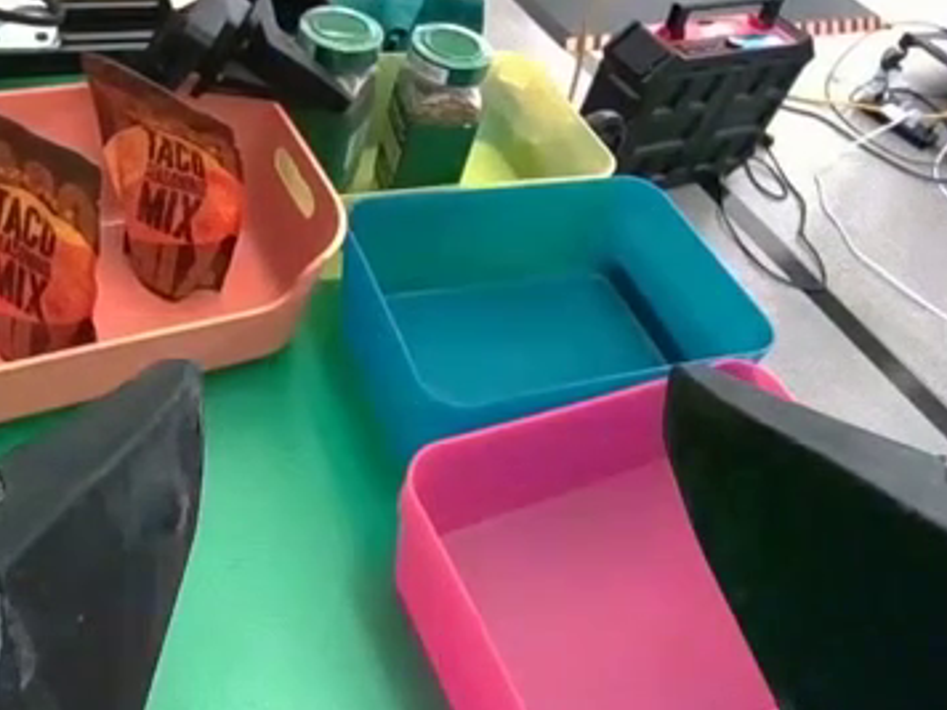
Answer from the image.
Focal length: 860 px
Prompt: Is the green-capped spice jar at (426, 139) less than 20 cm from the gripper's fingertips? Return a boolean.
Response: False

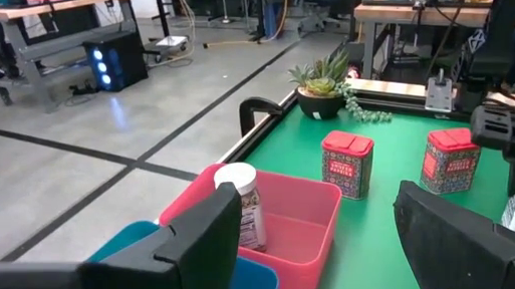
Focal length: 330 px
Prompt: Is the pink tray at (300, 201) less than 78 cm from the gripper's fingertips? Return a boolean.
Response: True

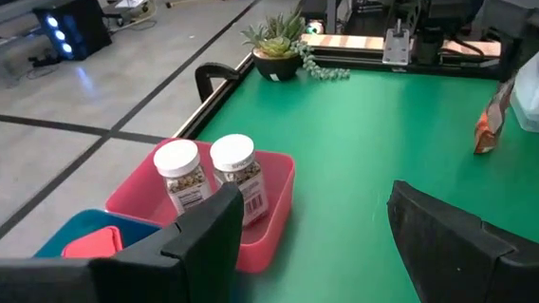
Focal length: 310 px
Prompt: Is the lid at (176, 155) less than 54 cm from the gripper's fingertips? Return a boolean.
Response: True

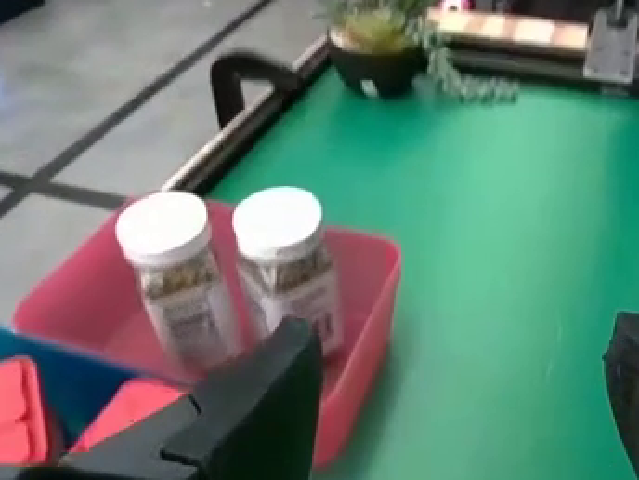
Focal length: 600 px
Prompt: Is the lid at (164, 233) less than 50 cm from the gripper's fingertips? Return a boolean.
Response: True

